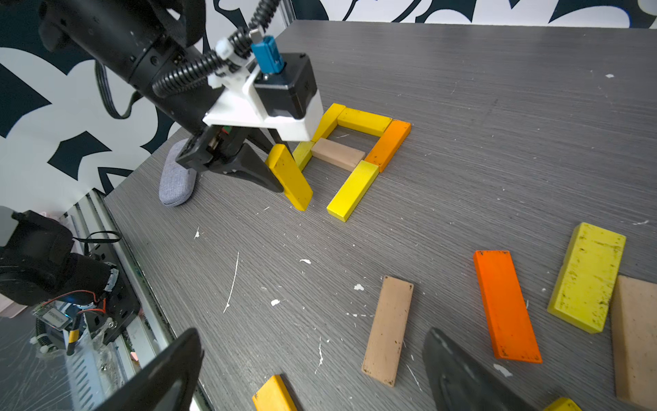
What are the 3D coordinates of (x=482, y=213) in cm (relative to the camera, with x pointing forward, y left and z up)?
(26.1, -18.9, -0.7)

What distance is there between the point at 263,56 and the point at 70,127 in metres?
0.649

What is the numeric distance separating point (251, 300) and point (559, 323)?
313mm

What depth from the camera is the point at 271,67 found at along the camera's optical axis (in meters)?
0.139

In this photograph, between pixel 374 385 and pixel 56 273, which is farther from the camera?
pixel 56 273

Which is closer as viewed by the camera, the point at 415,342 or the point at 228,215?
the point at 415,342

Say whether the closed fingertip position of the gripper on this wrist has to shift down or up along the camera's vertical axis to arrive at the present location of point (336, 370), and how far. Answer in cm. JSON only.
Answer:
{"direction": "down", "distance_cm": 10.3}

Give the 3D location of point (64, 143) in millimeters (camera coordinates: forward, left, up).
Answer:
(516, 571, 134)

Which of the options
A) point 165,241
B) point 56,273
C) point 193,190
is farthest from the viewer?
point 193,190

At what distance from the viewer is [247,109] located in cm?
17.3

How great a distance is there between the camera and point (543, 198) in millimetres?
250

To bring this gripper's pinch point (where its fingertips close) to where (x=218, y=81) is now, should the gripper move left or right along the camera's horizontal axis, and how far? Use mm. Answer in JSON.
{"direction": "left", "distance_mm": 70}

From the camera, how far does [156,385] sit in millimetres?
68

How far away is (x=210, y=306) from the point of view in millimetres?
317

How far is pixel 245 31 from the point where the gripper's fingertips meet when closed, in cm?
15.5

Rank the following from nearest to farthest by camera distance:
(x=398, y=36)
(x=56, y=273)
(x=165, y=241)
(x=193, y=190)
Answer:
(x=56, y=273), (x=165, y=241), (x=193, y=190), (x=398, y=36)

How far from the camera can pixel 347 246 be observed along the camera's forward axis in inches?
11.64

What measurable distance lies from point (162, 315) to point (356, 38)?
66.9 cm

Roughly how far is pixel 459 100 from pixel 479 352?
32.3 centimetres

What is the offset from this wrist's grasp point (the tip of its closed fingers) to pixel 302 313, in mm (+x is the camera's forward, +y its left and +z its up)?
(176, 18, -66)

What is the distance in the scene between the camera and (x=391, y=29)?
53.1 cm

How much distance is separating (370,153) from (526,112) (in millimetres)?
211

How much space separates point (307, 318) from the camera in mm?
266

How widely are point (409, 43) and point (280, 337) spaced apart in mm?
558

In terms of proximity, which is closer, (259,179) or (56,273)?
(259,179)

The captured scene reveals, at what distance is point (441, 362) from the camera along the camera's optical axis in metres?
0.082

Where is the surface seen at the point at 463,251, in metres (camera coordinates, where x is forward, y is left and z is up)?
(0.248, -0.158, -0.045)
